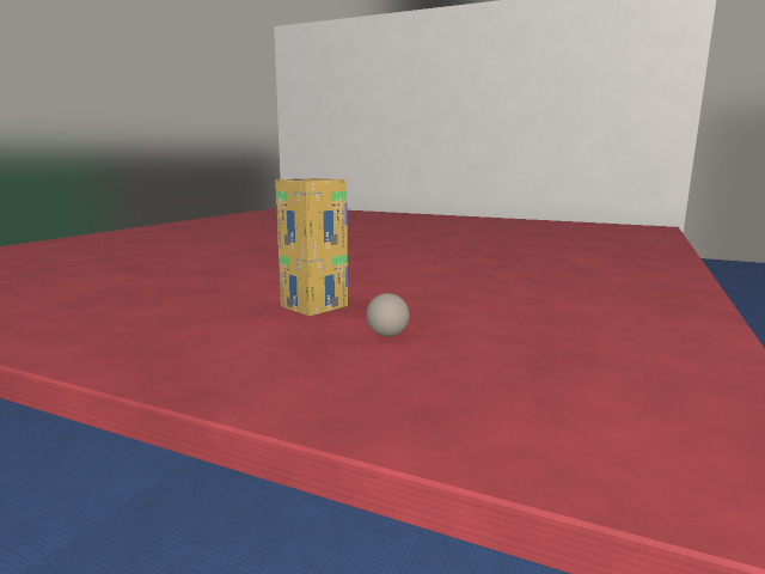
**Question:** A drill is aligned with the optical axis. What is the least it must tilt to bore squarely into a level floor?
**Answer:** 76°

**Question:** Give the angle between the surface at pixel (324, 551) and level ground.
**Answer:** 0°

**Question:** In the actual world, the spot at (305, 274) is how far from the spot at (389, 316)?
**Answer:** 4.7 inches

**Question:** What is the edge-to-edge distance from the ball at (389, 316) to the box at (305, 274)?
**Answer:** 3.1 inches

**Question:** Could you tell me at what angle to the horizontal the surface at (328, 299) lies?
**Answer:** 90°

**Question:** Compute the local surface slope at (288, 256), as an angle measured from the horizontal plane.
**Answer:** 90°

